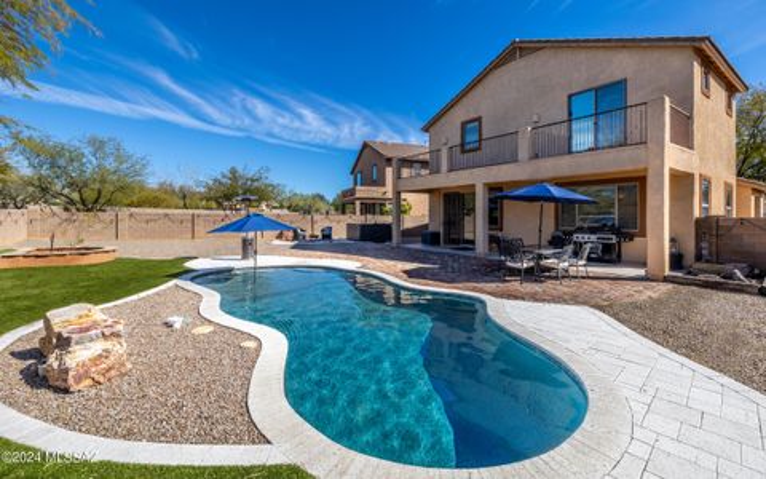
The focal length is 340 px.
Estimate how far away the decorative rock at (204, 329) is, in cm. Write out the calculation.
Endpoints: (191, 331), (214, 327)
Physical span ≈ 38.9 cm
Span in the image = √((214 - 191)² + (331 - 327)²) = 23 px
Distance = focal length × physical span / span in the image = 340 × 38.9 / 23 = 575.0 cm
